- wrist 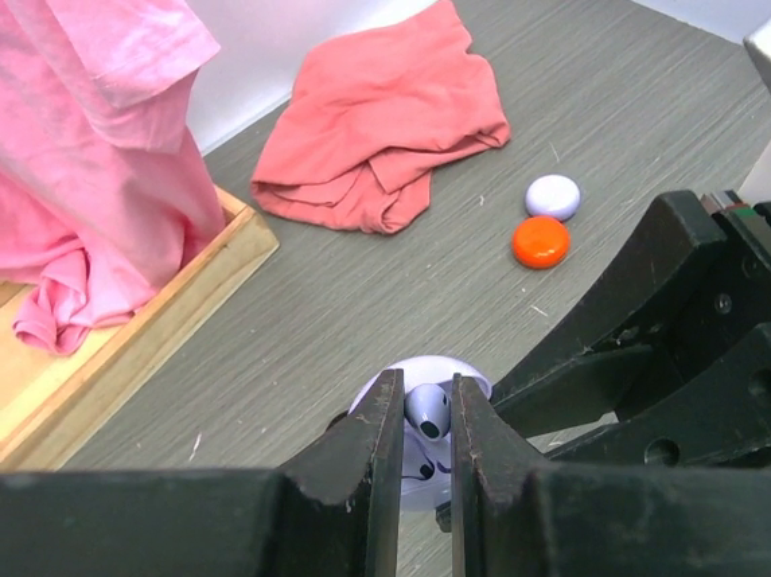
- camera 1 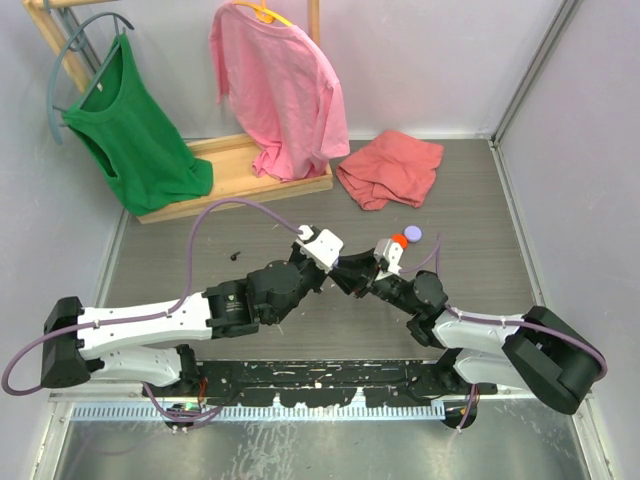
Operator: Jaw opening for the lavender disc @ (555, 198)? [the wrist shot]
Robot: 0.049 metres
